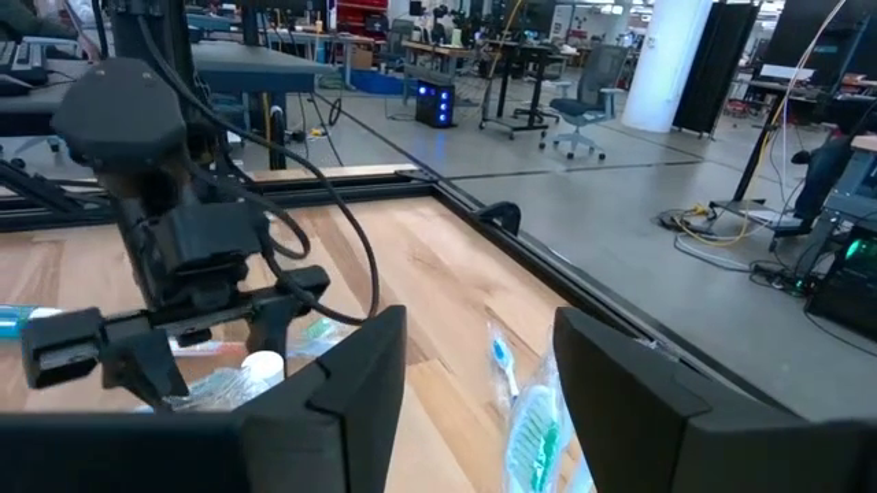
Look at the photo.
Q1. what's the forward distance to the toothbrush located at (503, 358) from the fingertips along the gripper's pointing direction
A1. 246 millimetres along the approach axis.

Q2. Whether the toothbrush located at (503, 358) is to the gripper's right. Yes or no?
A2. Yes.

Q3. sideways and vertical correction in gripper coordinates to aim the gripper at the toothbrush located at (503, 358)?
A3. It's 47 millimetres right and 179 millimetres down in the gripper's frame.

